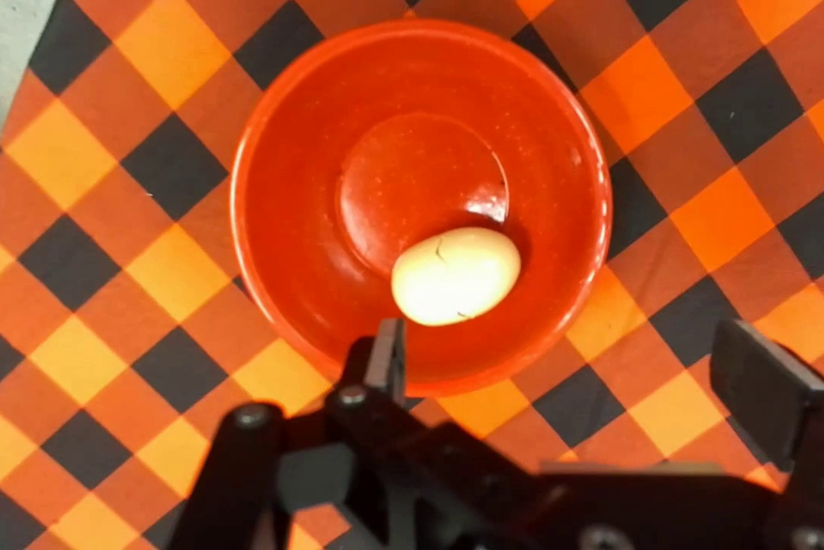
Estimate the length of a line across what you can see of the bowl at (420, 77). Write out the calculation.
Actual span ≈ 16.1 cm
Edge pixels: (235, 158), (605, 253)
Span in the image = √((605 - 235)² + (253 - 158)²) = 382 px
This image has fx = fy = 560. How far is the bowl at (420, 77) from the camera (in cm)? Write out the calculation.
Distance = focal length · actual span / span in the image = 560 · 16.1 / 382 = 23.6 cm
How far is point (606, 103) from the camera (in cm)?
27.5
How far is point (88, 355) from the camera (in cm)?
32.1
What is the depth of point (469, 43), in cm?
22.1
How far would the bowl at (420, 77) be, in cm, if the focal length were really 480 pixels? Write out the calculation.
Distance = focal length · actual span / span in the image = 480 · 16.1 / 382 = 20.2 cm
